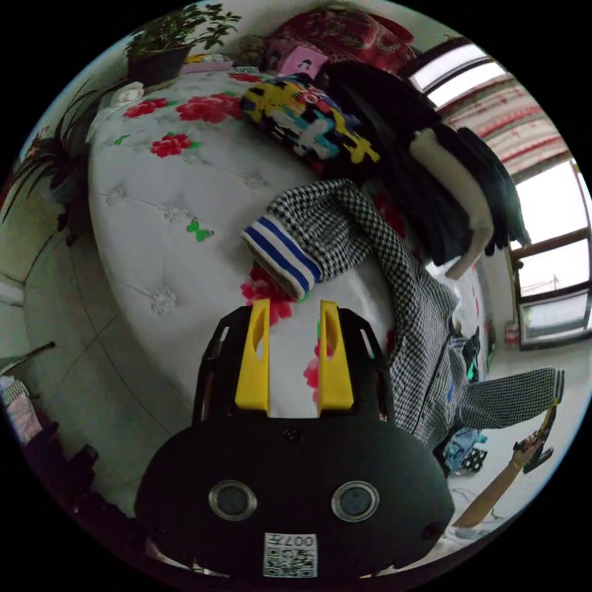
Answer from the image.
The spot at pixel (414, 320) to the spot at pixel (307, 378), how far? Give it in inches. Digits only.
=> 14.1
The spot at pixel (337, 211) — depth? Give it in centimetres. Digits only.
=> 41.9
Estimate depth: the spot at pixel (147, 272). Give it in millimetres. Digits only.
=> 274
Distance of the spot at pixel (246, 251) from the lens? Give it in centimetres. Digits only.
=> 36.4
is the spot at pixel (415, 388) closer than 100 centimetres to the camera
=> yep
